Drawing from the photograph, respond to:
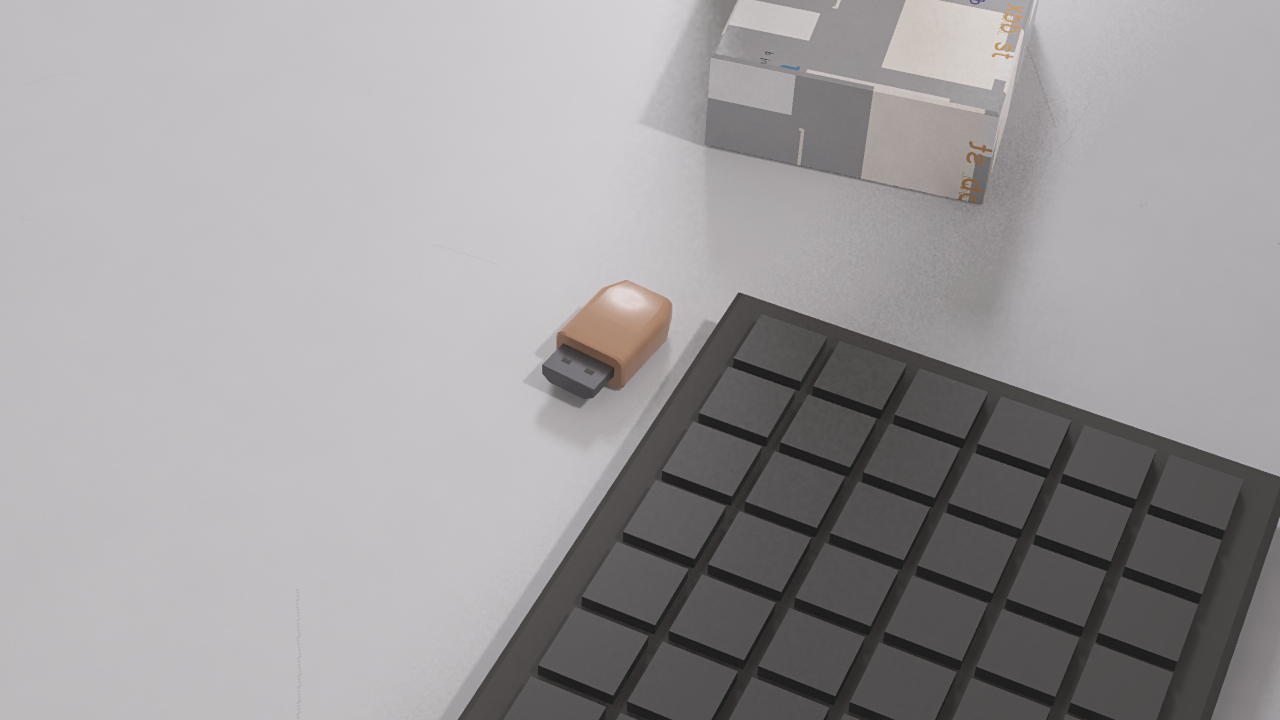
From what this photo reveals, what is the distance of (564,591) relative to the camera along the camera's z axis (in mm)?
427

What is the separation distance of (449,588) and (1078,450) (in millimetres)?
137

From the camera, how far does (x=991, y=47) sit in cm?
53.8

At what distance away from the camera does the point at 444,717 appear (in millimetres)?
421

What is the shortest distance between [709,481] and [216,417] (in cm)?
11.4

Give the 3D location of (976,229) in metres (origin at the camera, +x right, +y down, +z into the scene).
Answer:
(0.084, -0.033, 0.533)

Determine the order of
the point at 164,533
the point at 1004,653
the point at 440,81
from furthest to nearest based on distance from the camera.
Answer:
1. the point at 440,81
2. the point at 164,533
3. the point at 1004,653

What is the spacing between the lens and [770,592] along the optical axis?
1.400 ft

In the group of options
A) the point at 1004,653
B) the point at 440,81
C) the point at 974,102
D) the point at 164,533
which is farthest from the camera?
the point at 440,81

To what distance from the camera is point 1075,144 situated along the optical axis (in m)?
0.56

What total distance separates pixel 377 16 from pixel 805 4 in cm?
12.2

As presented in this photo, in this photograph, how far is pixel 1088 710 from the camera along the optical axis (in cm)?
40.7

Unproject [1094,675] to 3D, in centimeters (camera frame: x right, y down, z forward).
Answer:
(8.8, 6.1, 41.3)

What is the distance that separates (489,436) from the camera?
47.6 cm

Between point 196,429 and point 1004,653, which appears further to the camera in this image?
point 196,429

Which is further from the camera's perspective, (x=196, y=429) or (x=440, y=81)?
(x=440, y=81)

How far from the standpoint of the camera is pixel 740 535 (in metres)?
0.43

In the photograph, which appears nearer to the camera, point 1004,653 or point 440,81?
point 1004,653

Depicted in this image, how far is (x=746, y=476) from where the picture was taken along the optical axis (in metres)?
0.45

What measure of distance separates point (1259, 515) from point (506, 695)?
0.539 ft

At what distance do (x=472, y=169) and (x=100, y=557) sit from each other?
0.15 metres

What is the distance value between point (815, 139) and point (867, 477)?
121 millimetres

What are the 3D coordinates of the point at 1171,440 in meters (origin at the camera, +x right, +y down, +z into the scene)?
(0.116, 0.018, 0.463)
